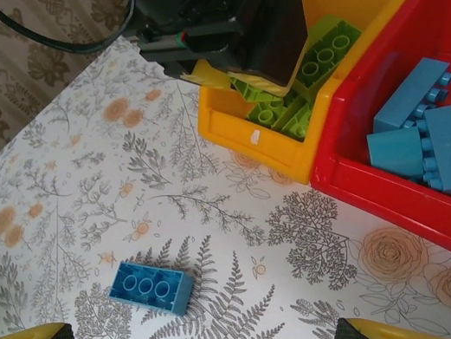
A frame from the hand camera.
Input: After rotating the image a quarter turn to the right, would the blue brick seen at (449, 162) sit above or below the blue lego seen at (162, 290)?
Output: Below
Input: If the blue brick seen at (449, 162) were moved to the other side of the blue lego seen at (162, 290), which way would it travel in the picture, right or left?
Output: Left
